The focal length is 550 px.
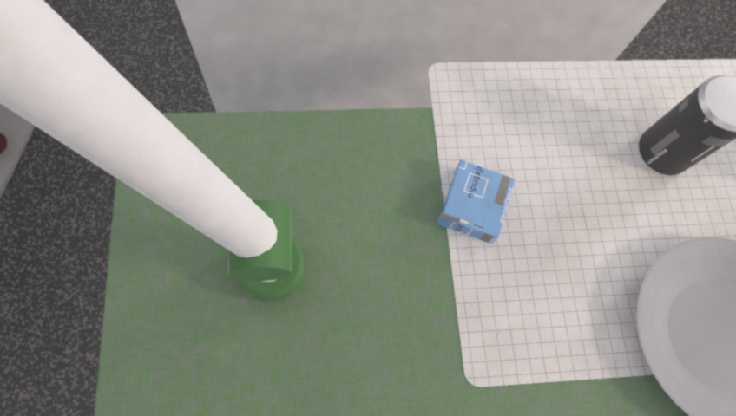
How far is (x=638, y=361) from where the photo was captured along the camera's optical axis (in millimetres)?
581

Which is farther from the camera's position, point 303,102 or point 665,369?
point 303,102

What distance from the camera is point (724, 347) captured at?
1.934 feet

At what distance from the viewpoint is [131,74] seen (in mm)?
1627

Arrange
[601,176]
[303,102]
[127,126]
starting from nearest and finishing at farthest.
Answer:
[127,126]
[601,176]
[303,102]

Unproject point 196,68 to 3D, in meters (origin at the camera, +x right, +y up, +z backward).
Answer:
(-0.519, 0.422, -1.650)

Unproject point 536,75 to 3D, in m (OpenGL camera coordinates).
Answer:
(0.215, 0.168, -0.694)

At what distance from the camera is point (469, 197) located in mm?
601

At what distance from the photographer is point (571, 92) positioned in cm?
68.9

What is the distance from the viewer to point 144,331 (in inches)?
21.79

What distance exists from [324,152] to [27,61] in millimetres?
444

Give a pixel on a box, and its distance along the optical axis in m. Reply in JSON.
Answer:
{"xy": [476, 202], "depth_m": 0.600}

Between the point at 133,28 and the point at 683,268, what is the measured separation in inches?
64.65

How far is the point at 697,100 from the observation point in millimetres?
560

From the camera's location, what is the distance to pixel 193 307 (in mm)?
565

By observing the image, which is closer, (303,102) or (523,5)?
(523,5)

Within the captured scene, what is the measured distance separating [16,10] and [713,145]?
624mm

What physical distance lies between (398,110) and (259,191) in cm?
19.5

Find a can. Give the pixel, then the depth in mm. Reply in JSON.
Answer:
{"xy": [692, 128], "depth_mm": 575}
